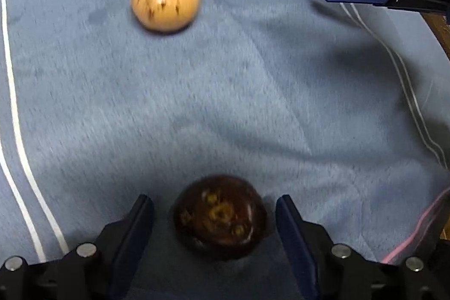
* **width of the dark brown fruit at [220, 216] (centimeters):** 4
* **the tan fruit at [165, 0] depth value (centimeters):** 14
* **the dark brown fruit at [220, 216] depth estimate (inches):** 4
